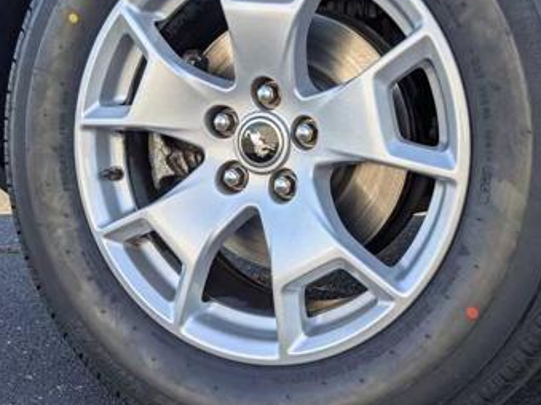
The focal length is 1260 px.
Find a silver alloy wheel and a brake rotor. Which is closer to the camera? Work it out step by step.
Silver alloy wheel: pixel (340, 123), depth ≈ 134.6 cm
Brake rotor: pixel (358, 180), depth ≈ 148.6 cm
Comparison: 134.6 < 148.6
Closer to the camera: silver alloy wheel
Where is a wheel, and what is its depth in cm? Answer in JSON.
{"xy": [313, 137], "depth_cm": 136.5}
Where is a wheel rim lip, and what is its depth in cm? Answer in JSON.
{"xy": [224, 318], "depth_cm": 140.4}
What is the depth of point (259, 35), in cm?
138.4
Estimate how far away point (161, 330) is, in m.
1.397
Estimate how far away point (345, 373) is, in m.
1.307
